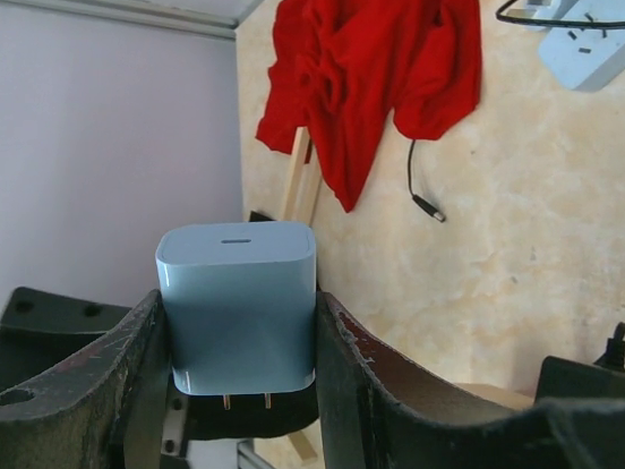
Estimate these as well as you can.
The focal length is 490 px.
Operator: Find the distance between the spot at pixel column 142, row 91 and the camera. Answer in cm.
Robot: roughly 78.0 cm
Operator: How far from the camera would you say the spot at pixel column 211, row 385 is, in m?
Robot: roughly 0.137 m
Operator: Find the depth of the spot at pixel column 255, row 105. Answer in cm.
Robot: roughly 76.2 cm
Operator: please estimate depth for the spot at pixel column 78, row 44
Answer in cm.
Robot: roughly 73.0 cm
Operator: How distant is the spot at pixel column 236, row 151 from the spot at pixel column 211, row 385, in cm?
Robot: roughly 75.6 cm
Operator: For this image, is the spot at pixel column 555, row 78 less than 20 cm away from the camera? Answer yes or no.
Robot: no
